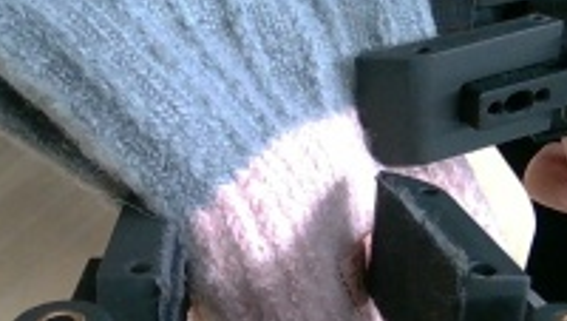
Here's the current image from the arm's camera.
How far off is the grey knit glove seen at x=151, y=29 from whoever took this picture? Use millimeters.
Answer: About 90 mm.
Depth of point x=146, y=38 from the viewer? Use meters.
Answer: Point x=146, y=38 sits about 0.089 m away.
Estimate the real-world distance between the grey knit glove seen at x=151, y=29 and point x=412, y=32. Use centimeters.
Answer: Estimated: 5.1 cm.
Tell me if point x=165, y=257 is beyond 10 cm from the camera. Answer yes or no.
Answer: no
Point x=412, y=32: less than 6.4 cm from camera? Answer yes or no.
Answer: no
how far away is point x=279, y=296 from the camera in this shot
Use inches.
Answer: Maybe 3.6 in.
